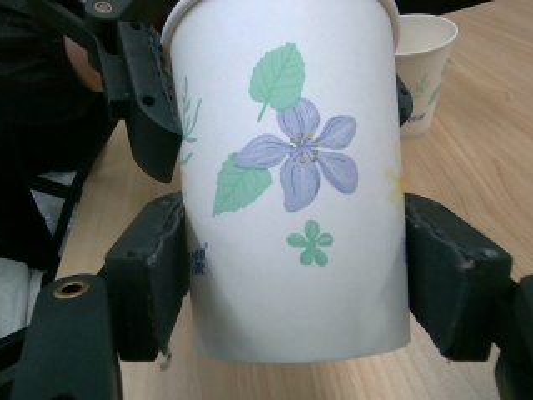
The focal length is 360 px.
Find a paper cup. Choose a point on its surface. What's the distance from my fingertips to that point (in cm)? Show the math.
Where the fingertips would meet: at (289, 220), depth ≈ 11.2 cm
Paper cup: at (283, 82), depth ≈ 7.7 cm
Forward = object depth − fingertip depth = 7.7 − 11.2 = -3.5 cm
Right of the fingertips ≈ -0.4 cm
Down from the fingertips ≈ -3.1 cm
Total distance = √(forward² + right² + down²) = √((-3.5)² + (-0.4)² + (-3.1)²) = 4.7 cm
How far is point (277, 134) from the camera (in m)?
0.077
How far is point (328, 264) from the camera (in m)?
0.075
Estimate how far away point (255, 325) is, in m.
0.076
